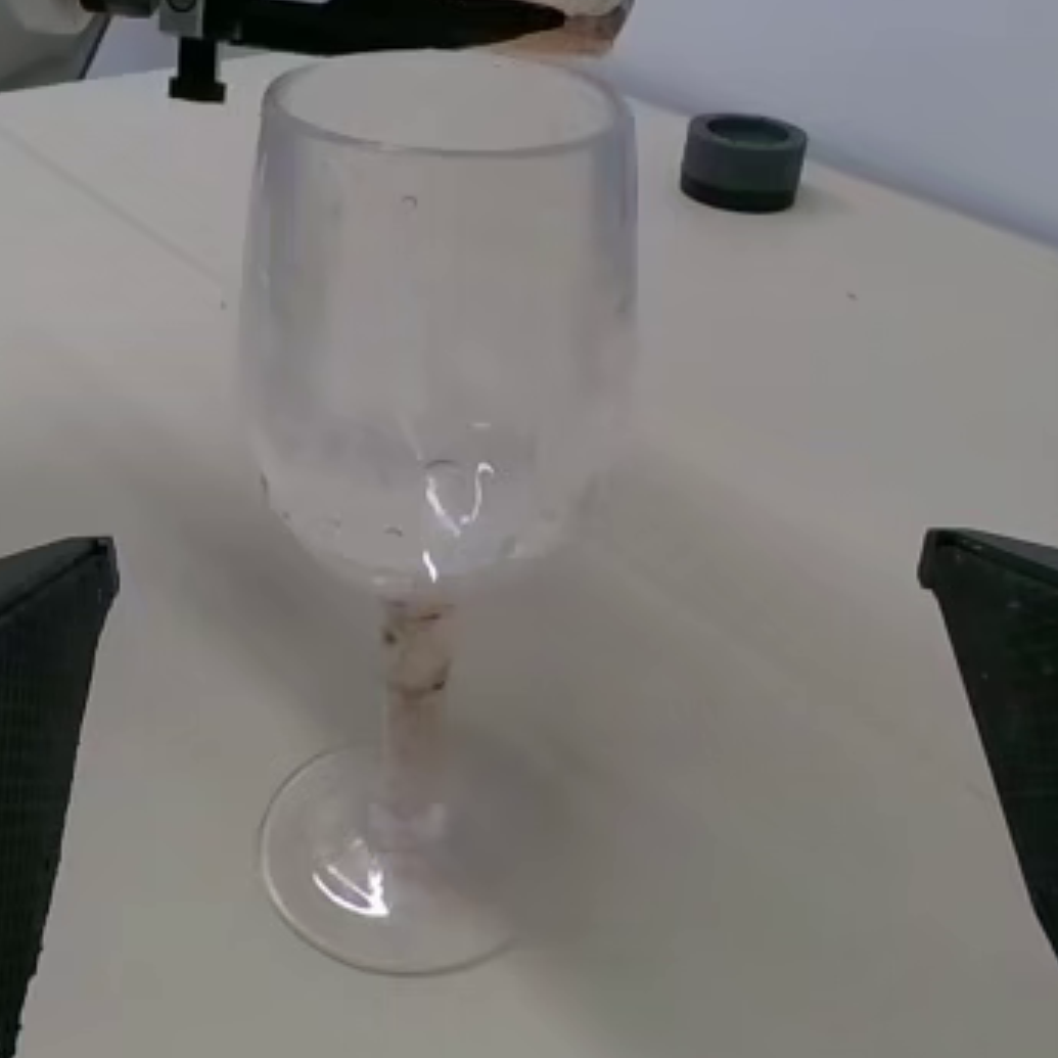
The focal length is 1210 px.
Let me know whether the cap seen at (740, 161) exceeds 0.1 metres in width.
Nope
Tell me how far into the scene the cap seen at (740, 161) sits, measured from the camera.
~667 millimetres
